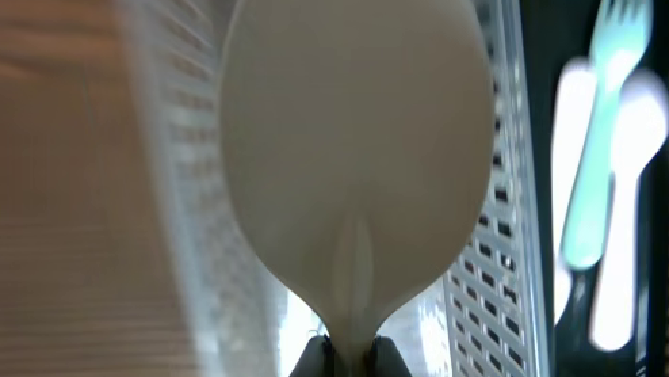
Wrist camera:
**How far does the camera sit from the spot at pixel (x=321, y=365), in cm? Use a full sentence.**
In this image, the depth of the spot at pixel (x=321, y=365) is roughly 7.8 cm.

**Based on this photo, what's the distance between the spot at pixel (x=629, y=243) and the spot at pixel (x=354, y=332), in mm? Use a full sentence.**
In the real scene, the spot at pixel (x=629, y=243) and the spot at pixel (x=354, y=332) are separated by 237 mm, point to point.

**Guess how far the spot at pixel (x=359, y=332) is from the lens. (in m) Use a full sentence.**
The spot at pixel (x=359, y=332) lies at roughly 0.090 m from the camera.

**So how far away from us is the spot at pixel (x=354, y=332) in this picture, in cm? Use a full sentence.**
The estimated depth of the spot at pixel (x=354, y=332) from the camera is 9.0 cm.

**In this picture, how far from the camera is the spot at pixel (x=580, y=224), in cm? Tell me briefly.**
The depth of the spot at pixel (x=580, y=224) is 24.8 cm.

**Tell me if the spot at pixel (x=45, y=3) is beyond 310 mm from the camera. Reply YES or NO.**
NO

